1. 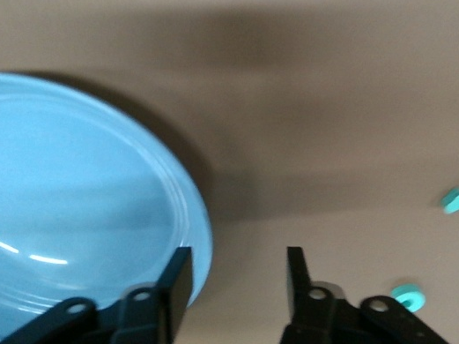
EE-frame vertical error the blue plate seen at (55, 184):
Up by 2.9 cm.
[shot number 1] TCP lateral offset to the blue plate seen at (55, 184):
Left by 11.4 cm.
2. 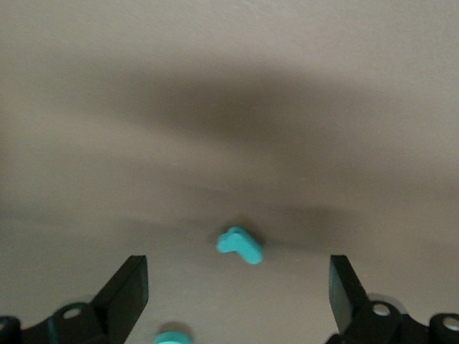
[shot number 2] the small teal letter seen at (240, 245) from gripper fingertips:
3.4 cm.
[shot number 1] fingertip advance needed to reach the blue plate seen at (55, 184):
4.4 cm.
